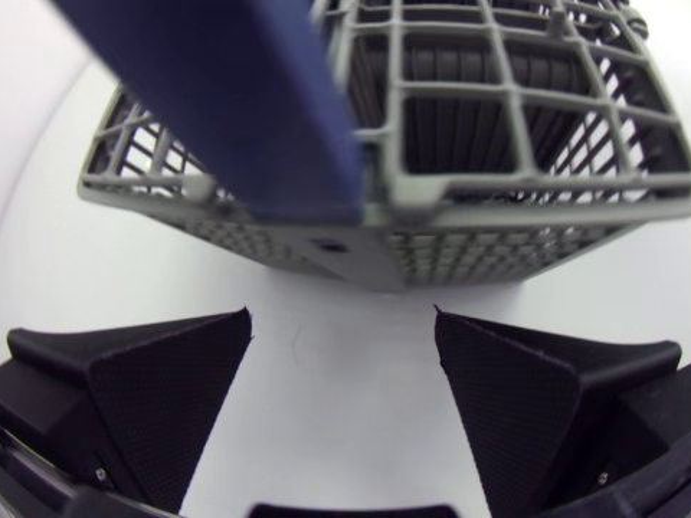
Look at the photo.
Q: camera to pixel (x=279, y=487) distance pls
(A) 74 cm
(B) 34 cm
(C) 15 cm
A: C
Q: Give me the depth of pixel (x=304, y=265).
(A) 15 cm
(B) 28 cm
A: A
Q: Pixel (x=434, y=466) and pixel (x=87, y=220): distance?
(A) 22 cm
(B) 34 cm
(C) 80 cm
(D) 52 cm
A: B
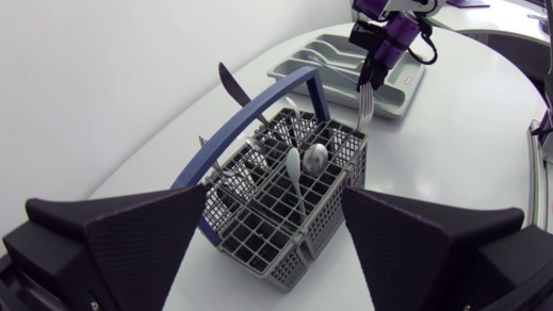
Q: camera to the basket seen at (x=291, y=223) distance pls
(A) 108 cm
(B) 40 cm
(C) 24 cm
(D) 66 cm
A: C
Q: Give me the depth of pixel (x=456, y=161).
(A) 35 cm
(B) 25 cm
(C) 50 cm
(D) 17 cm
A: A
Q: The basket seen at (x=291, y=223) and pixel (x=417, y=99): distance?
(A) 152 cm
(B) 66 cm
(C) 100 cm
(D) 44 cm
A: D
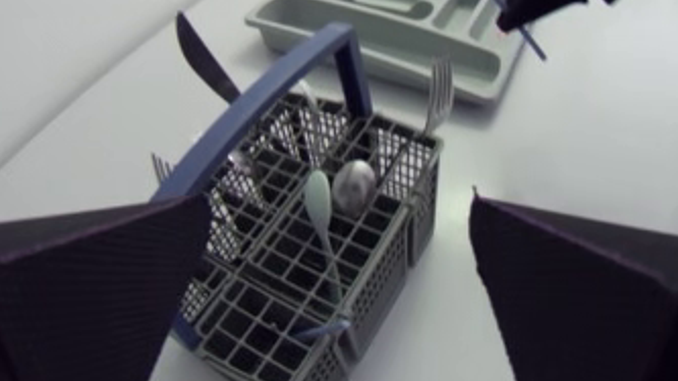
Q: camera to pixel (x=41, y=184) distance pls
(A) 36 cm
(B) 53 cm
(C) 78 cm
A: B
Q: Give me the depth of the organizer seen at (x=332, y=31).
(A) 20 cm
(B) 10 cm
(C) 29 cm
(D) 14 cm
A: C
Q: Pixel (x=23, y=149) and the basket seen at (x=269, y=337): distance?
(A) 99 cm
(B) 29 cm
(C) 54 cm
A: C
